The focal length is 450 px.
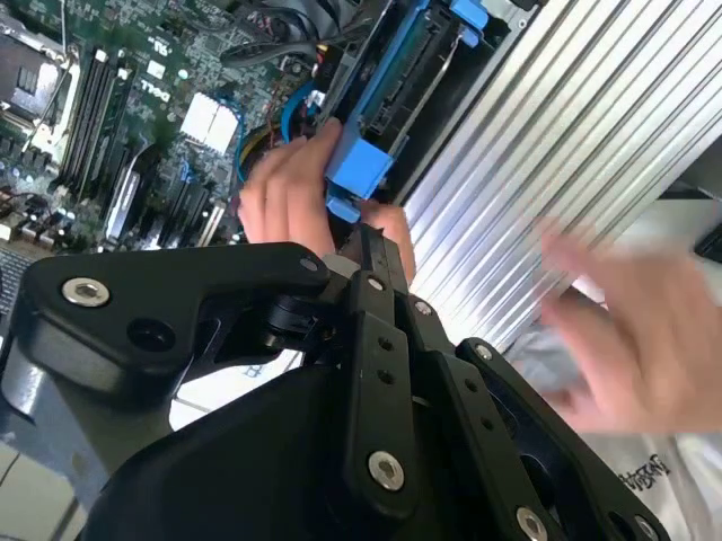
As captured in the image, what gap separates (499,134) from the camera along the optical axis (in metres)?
0.443

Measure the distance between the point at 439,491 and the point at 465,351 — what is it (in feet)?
0.157

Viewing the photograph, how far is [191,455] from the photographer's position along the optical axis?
6.1 cm

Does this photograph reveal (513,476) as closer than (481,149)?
Yes

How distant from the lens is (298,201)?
0.247 m

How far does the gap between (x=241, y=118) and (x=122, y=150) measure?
0.408ft

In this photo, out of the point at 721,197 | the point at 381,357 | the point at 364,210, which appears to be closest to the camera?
the point at 381,357

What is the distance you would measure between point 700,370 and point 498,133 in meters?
0.283

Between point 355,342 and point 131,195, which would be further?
point 131,195

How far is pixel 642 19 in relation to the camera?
0.386 metres

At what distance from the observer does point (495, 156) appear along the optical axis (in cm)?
45.3

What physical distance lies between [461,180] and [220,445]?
0.439 meters

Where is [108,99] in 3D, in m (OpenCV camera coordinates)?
(-0.221, -0.149, 0.391)

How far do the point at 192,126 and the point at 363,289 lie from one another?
37.4cm

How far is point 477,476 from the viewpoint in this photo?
7.6 centimetres

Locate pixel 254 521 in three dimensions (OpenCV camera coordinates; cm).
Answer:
(-1.4, 3.3, 5.8)

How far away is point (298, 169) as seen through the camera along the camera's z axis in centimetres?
25.3

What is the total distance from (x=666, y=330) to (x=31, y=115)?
54.4cm

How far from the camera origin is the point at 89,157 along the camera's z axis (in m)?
0.428

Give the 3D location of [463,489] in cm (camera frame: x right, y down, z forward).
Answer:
(1.8, 3.9, 7.8)

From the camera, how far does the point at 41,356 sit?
66mm

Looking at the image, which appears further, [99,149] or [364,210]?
[99,149]

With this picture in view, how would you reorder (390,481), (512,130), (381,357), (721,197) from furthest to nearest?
1. (721,197)
2. (512,130)
3. (381,357)
4. (390,481)
